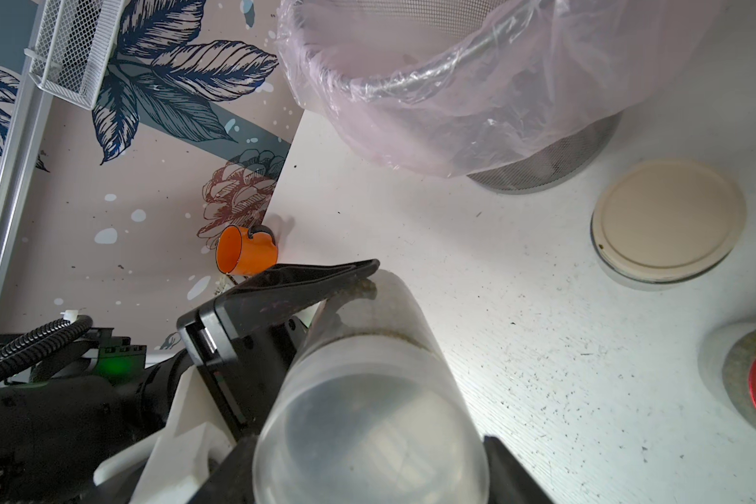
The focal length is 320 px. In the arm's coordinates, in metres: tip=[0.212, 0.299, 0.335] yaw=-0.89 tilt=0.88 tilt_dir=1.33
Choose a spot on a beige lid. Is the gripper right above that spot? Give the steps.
Beige lid: at (669, 217)
Going straight down, the gripper lands at: (544, 370)
Offset right in the image: about 0.102 m
Offset up in the image: about 0.109 m
Image right, in the arm's axes = (cos(yaw), sin(yaw)) = (cos(-0.89), sin(-0.89)) = (0.629, -0.777)
Image up, in the arm's axes = (-sin(yaw), cos(yaw)) = (0.777, 0.629)
Move = offset right * image right + offset up * image up = 0.102 * (0.629, -0.777) + 0.109 * (0.777, 0.629) = (0.149, -0.011) m
New position = tip + move = (0.212, 0.299) + (0.149, -0.011) = (0.361, 0.288) m
Distance to move = sqrt(0.149^2 + (-0.011)^2) = 0.149 m
Lined up (within 0.02 m)? 0.149 >= 0.02, so no
